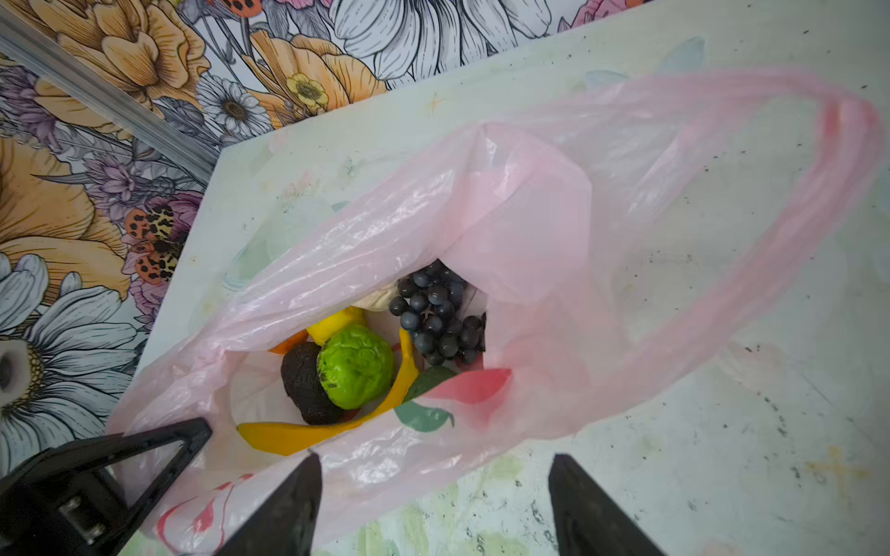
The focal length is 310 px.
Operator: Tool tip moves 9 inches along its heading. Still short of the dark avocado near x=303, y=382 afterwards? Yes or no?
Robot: no
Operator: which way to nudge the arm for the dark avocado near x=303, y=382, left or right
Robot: left
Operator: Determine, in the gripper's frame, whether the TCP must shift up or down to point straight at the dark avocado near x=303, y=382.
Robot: down
